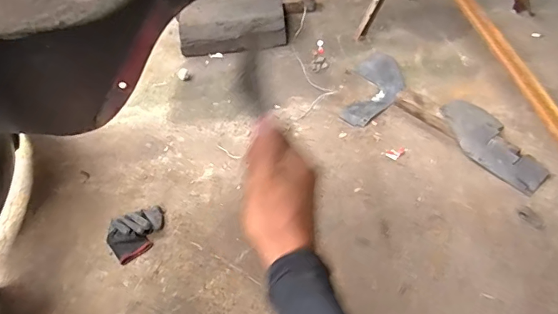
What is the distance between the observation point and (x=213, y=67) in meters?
1.452

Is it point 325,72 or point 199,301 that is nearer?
point 199,301

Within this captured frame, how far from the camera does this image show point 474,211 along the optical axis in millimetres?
967

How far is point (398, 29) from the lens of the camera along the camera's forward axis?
147.8 centimetres

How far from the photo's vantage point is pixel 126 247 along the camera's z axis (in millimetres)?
994

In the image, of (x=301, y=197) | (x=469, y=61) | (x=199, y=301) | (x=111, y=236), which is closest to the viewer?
(x=301, y=197)

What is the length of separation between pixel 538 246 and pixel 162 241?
800mm

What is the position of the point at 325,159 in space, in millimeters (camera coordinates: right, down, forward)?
(121, 6, 1159)

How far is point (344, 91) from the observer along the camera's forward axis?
4.255 ft

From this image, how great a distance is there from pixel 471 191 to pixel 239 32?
34.13 inches

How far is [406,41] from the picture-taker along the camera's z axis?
1442 millimetres

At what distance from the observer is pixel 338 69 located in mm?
1372

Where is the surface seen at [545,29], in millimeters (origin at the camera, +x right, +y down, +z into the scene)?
(820, -391, 1371)

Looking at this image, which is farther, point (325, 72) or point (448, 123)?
point (325, 72)

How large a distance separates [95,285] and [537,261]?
0.936 m

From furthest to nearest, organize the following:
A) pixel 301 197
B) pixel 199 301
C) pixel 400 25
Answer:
1. pixel 400 25
2. pixel 199 301
3. pixel 301 197

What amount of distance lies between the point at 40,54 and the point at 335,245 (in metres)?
0.764

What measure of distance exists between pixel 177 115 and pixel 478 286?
0.888 metres

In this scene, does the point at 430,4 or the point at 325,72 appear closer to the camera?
the point at 325,72

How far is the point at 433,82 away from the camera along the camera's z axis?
130.2 cm

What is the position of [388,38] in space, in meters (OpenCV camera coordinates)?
(0.355, -0.386, 1.452)

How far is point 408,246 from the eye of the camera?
95.2 centimetres

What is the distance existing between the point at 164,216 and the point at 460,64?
0.963 metres
